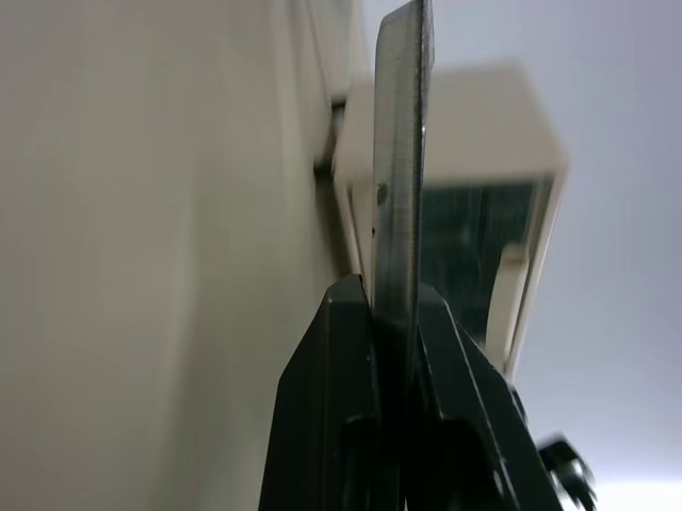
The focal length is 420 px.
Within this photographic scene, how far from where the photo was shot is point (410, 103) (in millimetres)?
64

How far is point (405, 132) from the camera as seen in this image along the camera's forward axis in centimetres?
6.4

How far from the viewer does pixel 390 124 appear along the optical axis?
6.5 cm

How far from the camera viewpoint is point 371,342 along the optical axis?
0.210ft

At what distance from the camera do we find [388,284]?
0.065 meters

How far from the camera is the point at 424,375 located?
2.37 inches

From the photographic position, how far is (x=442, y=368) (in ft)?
0.196

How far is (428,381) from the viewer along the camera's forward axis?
2.31 inches

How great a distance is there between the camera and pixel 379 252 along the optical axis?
0.066m
